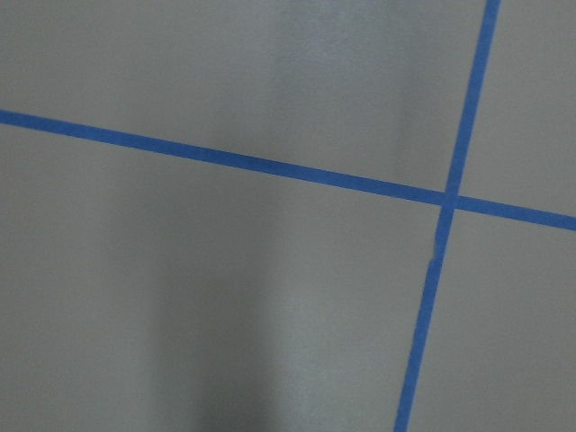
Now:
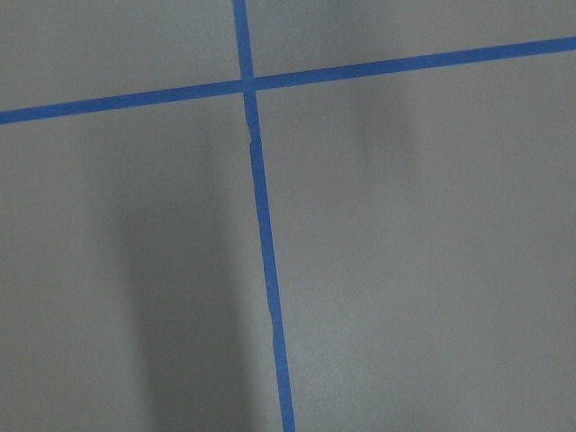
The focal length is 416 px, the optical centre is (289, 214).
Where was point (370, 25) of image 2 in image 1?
out of view
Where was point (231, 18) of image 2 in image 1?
[456, 129]
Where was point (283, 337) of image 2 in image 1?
out of view
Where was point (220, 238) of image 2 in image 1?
[368, 344]
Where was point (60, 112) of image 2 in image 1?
[248, 164]
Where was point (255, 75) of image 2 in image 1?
[459, 193]
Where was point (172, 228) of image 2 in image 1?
[322, 318]
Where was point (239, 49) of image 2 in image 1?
[453, 163]
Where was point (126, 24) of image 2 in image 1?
[346, 99]
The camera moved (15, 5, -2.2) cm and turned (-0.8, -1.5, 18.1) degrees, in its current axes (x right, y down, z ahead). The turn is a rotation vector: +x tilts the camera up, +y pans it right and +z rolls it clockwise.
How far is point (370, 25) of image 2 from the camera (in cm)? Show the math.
In image 1: out of view, so can't triangulate
Depth by eye ≈ 32.3 cm
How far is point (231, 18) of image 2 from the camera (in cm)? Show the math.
In image 1: (456, 129)
Lens distortion: small
Corrected for the turn = (456, 129) rotated by (0.8, 1.5, -18.1) degrees = (433, 72)
Parallax in x = 433 − 231 = 202 px
Pixels from centre = 433 − 289 = 144 px
Depth = (focal length × move right − pixels from centre × move ahead) / parallax = (416 × 15 − 144 × (-2.2)) / 202 = (6240 − (-316.8)) / 202 = 6556.8 / 202 = 32.5 cm
